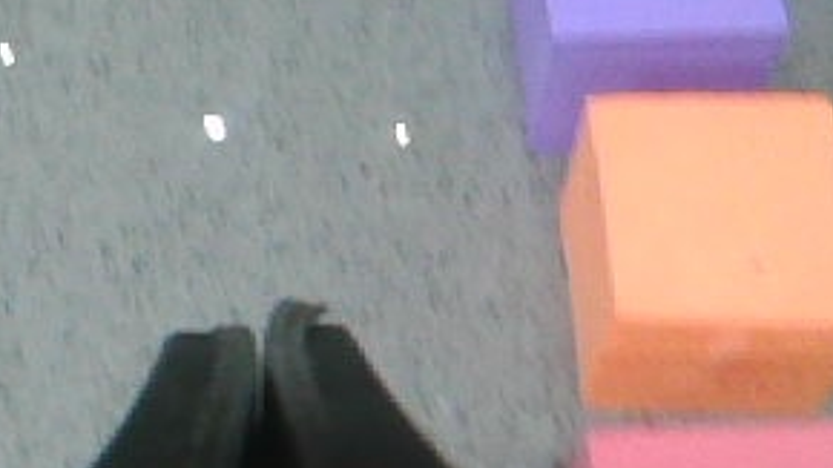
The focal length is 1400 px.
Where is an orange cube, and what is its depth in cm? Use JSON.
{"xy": [713, 242], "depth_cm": 32.9}
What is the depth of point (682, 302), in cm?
32.2
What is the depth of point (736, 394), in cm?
35.3
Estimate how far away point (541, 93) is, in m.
0.393
